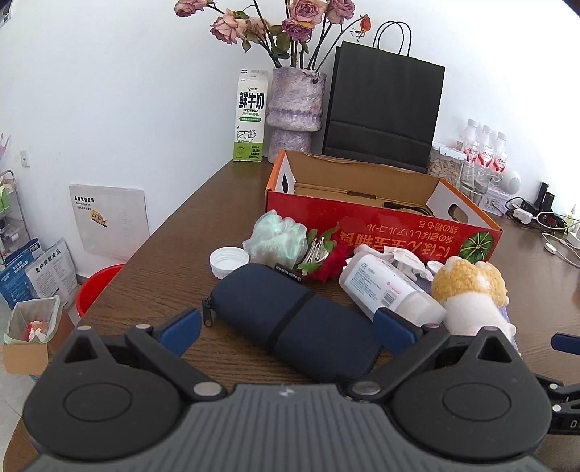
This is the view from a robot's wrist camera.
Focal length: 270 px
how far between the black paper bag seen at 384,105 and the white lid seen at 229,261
Close to 50.4 centimeters.

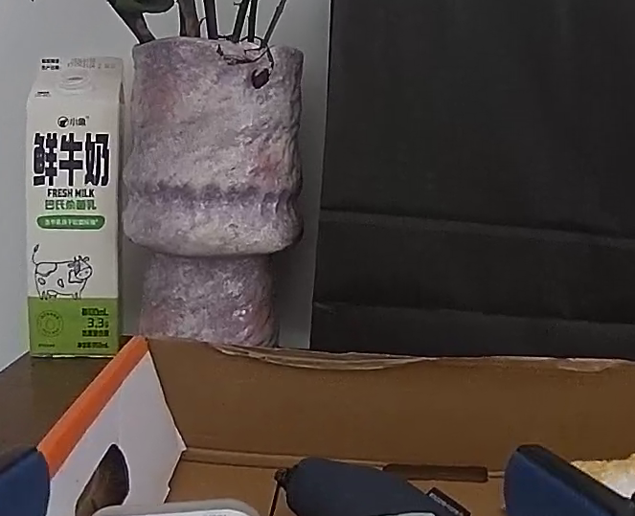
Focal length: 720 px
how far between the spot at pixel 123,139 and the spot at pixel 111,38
Close to 12.9 centimeters.

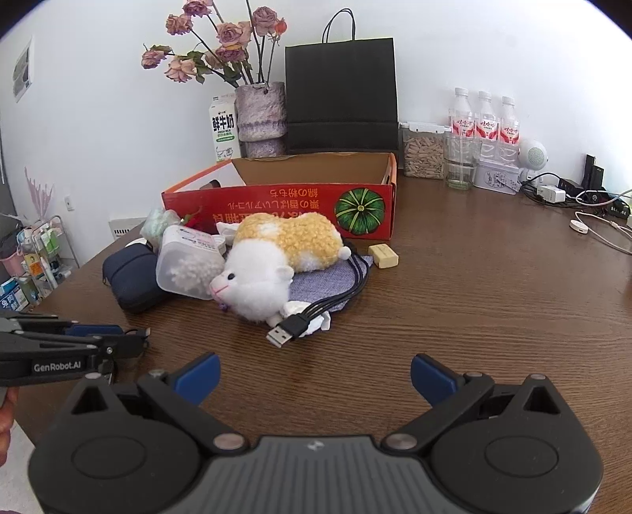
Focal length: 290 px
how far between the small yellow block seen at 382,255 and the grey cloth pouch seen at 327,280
Close to 6.4 centimeters.

